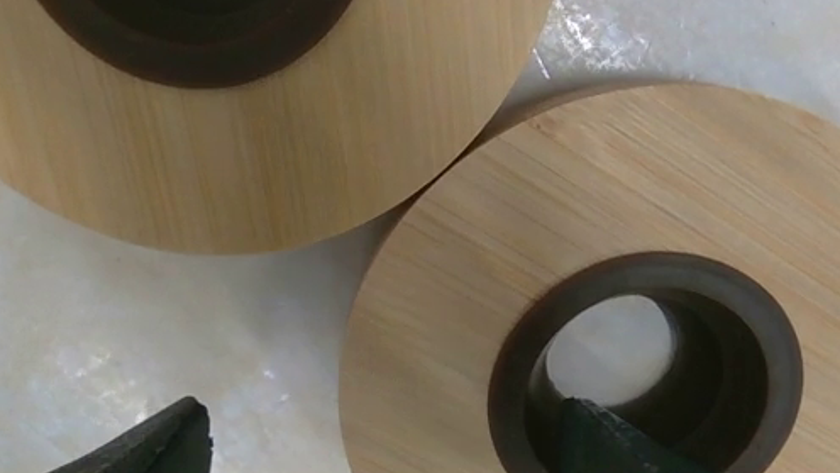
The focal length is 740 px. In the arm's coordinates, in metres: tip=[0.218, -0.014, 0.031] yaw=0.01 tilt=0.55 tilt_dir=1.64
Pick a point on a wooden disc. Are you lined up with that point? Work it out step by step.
Wooden disc: at (698, 170)
Spot straight below the gripper: (387, 411)
Offset right in the image ≈ 0.054 m
Offset up in the image ≈ 0.050 m
Image right, in the arm's axes = (cos(yaw), sin(yaw)) = (cos(0.01), sin(0.01)) = (1.000, 0.010)
Image up, in the arm's axes = (-sin(yaw), cos(yaw)) = (-0.010, 1.000)
Move = offset right × image right + offset up × image up = 0.054 × (1.000, 0.010) + 0.050 × (-0.010, 1.000) = (0.053, 0.051) m
Goal = tip + move = (0.218, -0.014) + (0.053, 0.051) = (0.271, 0.037) m
Distance to move = √(0.053² + 0.051²) = 0.074 m
Lined up (within 0.02 m)? 0.074 ≥ 0.02, so no
